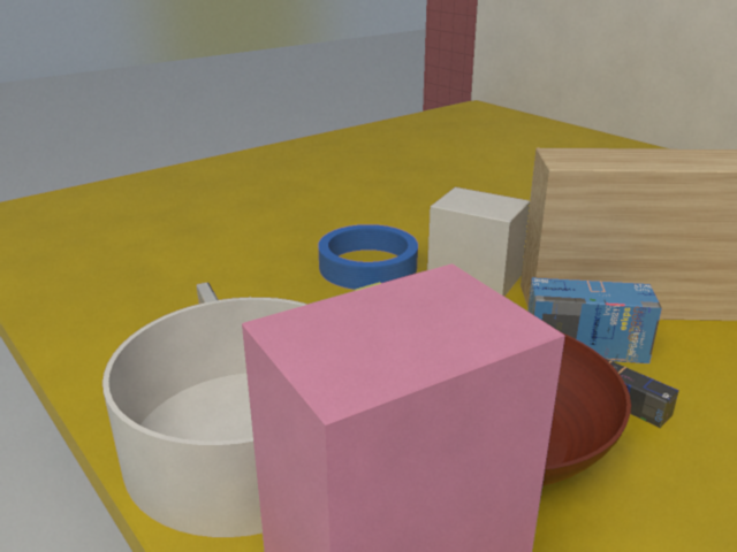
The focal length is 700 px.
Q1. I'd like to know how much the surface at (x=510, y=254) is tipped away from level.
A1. Around 90 deg.

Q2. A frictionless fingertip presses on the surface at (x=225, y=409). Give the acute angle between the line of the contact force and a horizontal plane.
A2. Around 90 deg.

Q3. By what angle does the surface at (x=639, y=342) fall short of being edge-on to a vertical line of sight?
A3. Around 0 deg.

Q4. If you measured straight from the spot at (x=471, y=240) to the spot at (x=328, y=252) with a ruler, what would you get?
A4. Around 133 mm.

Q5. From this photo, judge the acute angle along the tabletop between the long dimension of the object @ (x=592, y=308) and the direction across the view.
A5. Around 7 deg.

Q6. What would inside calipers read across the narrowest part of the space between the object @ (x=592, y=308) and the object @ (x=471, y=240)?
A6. Around 52 mm.

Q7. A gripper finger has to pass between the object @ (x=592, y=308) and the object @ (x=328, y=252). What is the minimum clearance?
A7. Around 127 mm.

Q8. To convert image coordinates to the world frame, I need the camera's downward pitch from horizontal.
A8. Around 28 deg.

